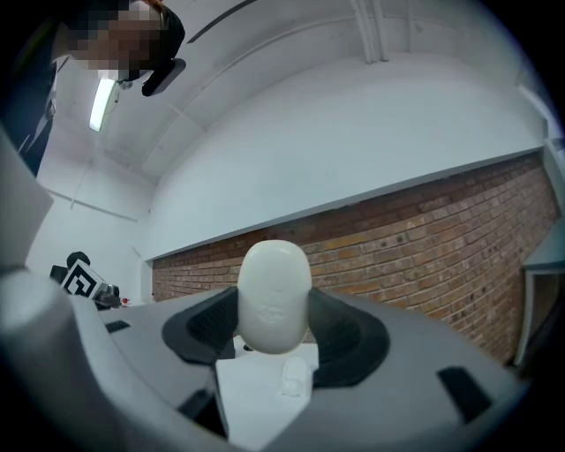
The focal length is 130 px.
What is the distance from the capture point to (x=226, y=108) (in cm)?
123.6

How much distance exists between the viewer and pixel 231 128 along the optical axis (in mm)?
1129

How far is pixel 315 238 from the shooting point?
2.268ft

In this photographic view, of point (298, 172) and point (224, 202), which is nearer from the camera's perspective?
point (298, 172)

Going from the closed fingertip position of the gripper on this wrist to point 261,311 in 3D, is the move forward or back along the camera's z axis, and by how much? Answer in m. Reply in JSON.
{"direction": "back", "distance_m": 0.023}

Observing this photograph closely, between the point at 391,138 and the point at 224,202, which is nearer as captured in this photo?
the point at 391,138

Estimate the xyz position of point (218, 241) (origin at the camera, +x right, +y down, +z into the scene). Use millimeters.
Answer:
(-483, 128, 1015)

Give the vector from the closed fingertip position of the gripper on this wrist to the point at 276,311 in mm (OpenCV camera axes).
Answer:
(6, 6, -24)

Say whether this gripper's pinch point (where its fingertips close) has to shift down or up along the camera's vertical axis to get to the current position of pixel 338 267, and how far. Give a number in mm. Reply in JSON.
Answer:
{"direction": "down", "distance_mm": 151}

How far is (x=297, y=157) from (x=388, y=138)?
0.50 m

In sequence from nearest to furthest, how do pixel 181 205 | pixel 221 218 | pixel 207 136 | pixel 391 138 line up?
1. pixel 391 138
2. pixel 221 218
3. pixel 181 205
4. pixel 207 136

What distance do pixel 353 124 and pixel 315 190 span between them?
1.572 feet

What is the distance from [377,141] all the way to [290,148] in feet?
1.60

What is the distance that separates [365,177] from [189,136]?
2125 millimetres

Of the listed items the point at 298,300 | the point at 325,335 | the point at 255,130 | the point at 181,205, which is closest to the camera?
the point at 325,335

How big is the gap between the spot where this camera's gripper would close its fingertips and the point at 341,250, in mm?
608

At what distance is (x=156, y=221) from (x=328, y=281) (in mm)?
2186

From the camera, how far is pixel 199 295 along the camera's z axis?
0.214ft

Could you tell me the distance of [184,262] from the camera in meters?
1.19

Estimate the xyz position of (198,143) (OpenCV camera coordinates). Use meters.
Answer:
(-1.052, -1.073, 1.432)

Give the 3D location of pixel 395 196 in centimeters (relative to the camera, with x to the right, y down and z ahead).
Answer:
(59.7, -14.8, 54.6)

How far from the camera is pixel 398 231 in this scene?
20.19 inches

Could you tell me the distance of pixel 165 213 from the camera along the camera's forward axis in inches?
54.08

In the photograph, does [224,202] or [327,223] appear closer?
[327,223]

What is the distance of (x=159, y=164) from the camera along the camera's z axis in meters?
1.71

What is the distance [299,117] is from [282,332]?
1.09 meters

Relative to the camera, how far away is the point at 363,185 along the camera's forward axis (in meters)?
0.52
